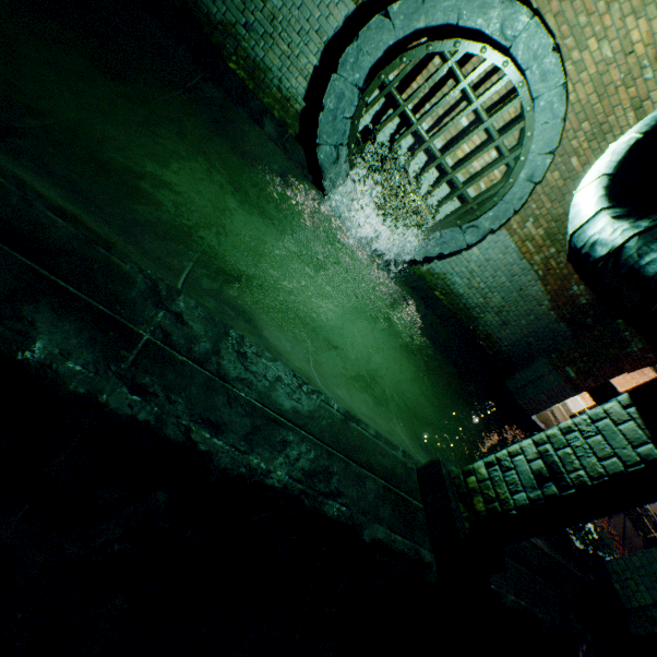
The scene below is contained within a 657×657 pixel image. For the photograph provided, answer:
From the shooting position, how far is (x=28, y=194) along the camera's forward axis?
1595 millimetres

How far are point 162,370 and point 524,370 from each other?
331 inches

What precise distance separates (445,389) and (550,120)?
4.36 meters

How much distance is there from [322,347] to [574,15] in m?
4.84

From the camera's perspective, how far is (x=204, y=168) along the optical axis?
4.18 m

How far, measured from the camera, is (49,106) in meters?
2.79

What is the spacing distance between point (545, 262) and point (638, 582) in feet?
16.8

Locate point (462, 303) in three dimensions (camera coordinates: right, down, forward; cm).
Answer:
(275, -49, 713)

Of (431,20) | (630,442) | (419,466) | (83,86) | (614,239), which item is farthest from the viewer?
(431,20)

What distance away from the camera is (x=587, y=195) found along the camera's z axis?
105 inches

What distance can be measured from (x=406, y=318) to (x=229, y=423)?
16.8 feet

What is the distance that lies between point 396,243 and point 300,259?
2.10 meters

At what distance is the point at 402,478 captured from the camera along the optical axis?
100 inches

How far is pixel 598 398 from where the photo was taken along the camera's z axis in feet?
31.0

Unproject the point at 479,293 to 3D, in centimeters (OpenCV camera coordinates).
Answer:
(303, -70, 696)

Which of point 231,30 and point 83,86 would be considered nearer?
point 83,86

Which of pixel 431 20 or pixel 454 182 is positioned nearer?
pixel 431 20

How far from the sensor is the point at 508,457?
2405mm

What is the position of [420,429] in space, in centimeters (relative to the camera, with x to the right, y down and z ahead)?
(111, 121, 414)

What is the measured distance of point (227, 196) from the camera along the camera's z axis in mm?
4205

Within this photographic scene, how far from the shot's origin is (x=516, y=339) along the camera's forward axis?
7.65 meters

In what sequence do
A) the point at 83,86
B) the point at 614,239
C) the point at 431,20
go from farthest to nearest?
the point at 431,20 → the point at 83,86 → the point at 614,239
